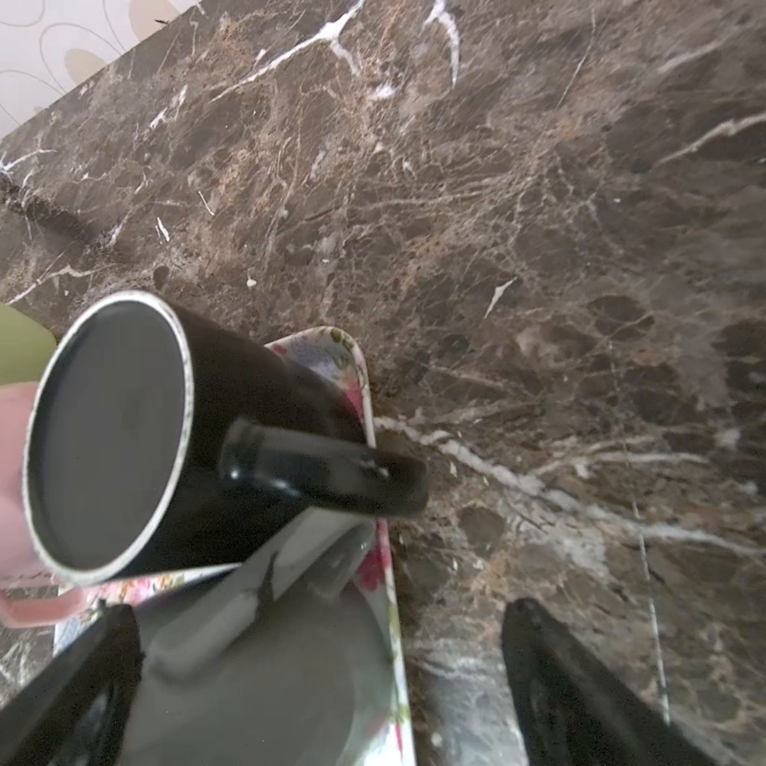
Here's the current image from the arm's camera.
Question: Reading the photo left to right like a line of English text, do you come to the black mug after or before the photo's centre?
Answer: before

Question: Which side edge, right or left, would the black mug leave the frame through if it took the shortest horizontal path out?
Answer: left

